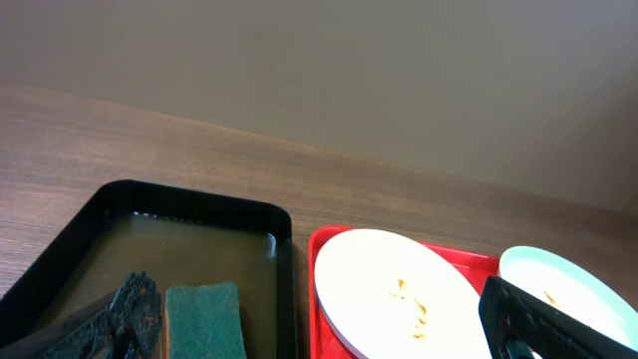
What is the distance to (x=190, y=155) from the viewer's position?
0.48 meters

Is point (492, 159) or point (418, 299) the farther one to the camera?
point (492, 159)

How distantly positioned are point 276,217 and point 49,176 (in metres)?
0.26

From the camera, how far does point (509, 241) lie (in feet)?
1.72

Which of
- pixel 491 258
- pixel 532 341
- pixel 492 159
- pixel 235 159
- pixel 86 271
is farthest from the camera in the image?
pixel 492 159

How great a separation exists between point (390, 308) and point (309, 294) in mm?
85

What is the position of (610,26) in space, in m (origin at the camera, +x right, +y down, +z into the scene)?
(0.519, -0.273, 0.570)

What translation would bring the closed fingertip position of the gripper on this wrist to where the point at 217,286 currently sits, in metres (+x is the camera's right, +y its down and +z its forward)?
(-0.079, 0.051, 0.161)

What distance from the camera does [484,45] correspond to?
0.57m

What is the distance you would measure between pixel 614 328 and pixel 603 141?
0.49 metres

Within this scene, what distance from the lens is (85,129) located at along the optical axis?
1.505 feet

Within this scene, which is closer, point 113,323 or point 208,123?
point 113,323

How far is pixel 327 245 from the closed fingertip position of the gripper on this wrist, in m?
0.26

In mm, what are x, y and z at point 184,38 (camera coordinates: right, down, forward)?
(-216, -230, 521)

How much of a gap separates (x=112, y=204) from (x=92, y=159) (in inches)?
5.07

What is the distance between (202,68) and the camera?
0.55m

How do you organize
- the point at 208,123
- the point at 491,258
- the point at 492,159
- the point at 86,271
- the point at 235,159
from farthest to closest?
the point at 492,159, the point at 208,123, the point at 235,159, the point at 491,258, the point at 86,271

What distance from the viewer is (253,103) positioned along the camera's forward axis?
22.99 inches

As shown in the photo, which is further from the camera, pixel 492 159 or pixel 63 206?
pixel 492 159

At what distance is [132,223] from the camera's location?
326 mm

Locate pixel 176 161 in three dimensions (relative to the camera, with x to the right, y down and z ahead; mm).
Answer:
(-199, -27, 454)

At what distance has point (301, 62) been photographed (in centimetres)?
55.5

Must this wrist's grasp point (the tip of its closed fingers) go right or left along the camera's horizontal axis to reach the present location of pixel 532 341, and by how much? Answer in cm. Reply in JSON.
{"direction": "right", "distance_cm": 4.9}

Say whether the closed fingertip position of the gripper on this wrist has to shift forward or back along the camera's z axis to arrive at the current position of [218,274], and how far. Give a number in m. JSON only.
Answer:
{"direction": "forward", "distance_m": 0.208}

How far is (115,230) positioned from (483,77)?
62.9 cm

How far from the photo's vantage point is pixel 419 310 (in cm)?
32.7

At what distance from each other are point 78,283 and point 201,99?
1.273 ft
